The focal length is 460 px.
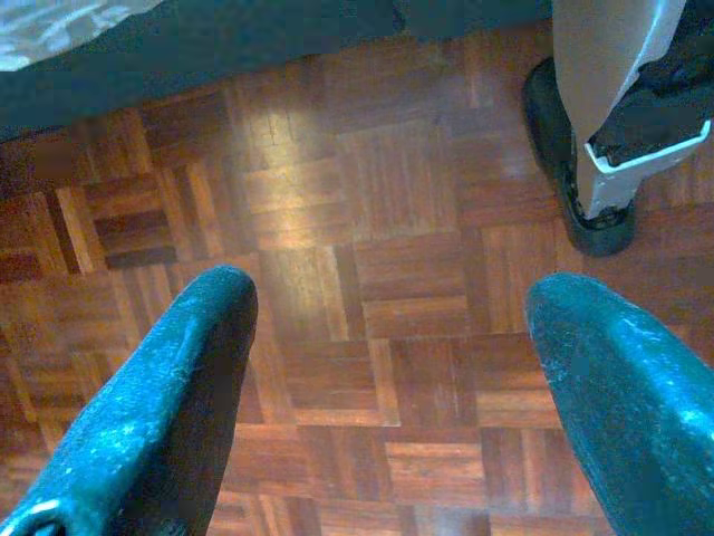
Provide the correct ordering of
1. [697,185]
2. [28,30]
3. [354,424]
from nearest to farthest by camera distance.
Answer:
[28,30] → [697,185] → [354,424]

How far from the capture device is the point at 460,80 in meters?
0.53

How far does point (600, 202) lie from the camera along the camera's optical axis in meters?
0.43

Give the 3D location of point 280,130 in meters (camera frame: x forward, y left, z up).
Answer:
(0.596, 0.101, 0.181)

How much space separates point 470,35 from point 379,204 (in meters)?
0.22

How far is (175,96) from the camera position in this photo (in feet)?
2.02

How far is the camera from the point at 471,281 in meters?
0.58

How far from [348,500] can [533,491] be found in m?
0.28

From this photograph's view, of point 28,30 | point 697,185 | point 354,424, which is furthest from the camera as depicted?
point 354,424

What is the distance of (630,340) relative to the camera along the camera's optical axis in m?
0.07

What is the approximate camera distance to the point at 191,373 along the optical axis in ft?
0.21

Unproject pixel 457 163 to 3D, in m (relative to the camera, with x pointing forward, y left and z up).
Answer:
(0.551, -0.122, 0.127)

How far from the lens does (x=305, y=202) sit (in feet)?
2.01

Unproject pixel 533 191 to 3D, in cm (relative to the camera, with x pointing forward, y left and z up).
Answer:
(53.4, -20.8, 9.0)

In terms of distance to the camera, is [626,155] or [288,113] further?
[288,113]

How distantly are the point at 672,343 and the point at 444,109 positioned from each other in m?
0.52

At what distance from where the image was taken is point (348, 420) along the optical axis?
0.68m

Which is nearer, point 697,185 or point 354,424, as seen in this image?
point 697,185

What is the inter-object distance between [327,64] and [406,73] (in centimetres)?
10.0

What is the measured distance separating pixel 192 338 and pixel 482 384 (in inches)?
23.38

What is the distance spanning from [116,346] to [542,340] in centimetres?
80.1

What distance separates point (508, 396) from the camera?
0.61 metres

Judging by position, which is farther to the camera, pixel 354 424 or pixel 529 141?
pixel 354 424
